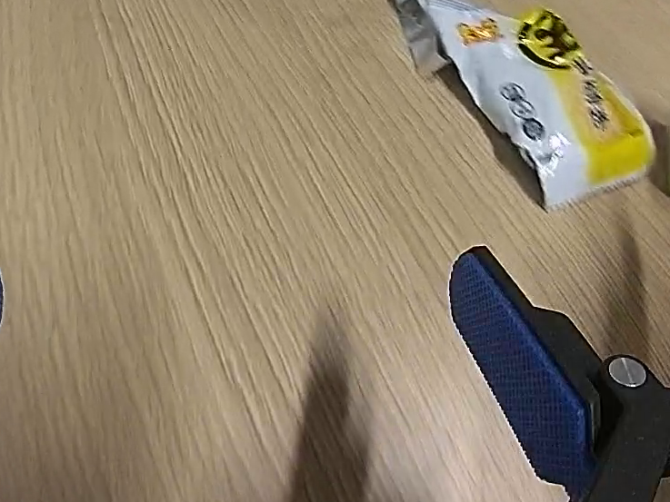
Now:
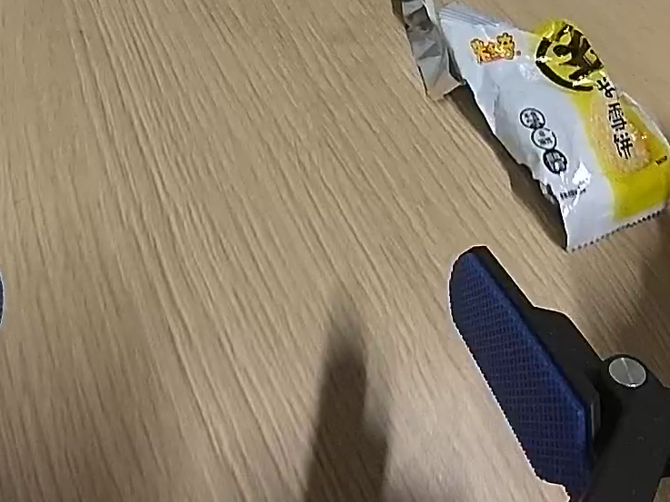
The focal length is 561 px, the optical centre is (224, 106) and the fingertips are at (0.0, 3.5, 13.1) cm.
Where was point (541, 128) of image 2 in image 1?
[520, 100]
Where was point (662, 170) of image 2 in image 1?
[636, 141]
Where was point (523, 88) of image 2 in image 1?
[504, 66]
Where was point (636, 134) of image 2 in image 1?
[611, 109]
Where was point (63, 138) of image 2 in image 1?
[89, 107]
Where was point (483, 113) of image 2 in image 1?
[467, 87]
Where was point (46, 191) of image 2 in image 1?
[74, 152]
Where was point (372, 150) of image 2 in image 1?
[366, 118]
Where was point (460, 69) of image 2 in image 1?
[447, 49]
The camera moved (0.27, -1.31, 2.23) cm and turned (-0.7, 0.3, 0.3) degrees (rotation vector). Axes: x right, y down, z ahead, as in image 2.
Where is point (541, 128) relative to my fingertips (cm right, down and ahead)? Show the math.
Match in image 1: (520, 100)
Lens distortion: too large to triangulate
Estimated depth ≈ 17.4 cm
Right of the camera ≈ 11.1 cm
Down from the camera ≈ 0.8 cm
From the fingertips = (right, down, depth) − fingertips = (11.1, 0.8, 17.4) − (0.0, 3.5, 13.1) = (11.1, -2.7, 4.3) cm
Between the fingers? no
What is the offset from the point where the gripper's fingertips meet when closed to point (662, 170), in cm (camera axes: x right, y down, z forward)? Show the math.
Match in image 1: (636, 141)
Lens distortion: too large to triangulate
Estimated depth ≈ 16.5 cm
Right of the camera ≈ 16.8 cm
Down from the camera ≈ 2.4 cm
From the fingertips = (right, down, depth) − fingertips = (16.8, 2.4, 16.5) − (0.0, 3.5, 13.1) = (16.8, -1.1, 3.4) cm
Between the fingers? no
